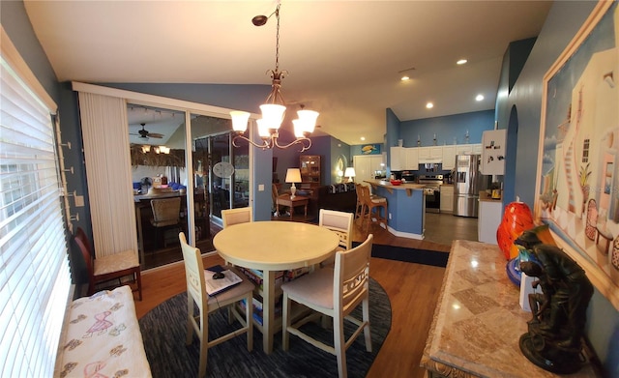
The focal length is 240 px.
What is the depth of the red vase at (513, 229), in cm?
139.9
